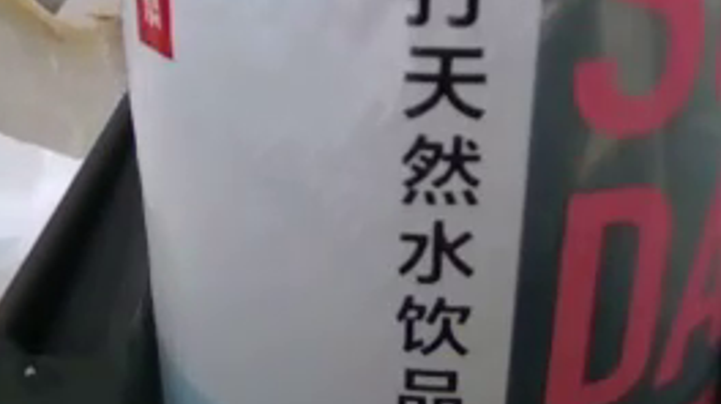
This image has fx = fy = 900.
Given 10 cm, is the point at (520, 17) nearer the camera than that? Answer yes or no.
yes

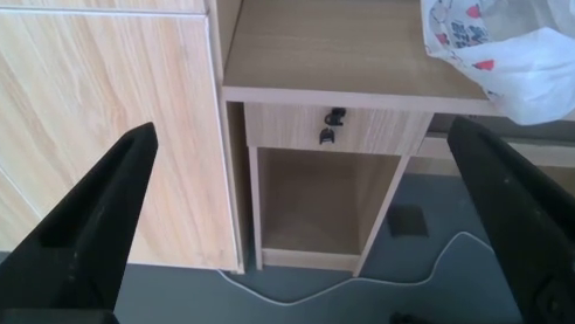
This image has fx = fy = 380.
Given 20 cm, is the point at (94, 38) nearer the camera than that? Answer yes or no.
no

